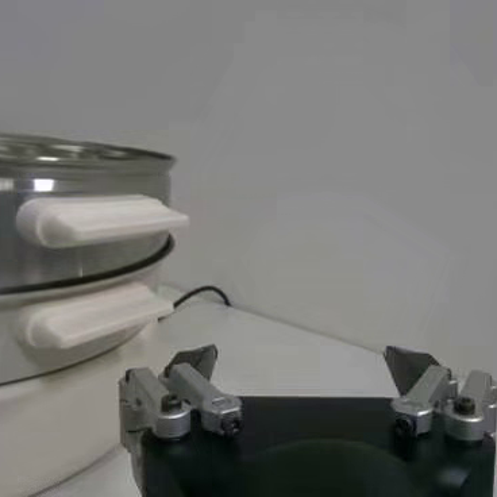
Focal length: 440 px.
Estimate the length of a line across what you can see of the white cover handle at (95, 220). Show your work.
True size ≈ 9.3 cm
Endpoints: (16, 223), (188, 218)
Apparent size = √((188 - 16)² + (223 - 218)²) = 172 px
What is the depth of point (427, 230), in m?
0.516
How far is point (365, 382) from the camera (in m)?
0.485
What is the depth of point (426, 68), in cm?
49.0
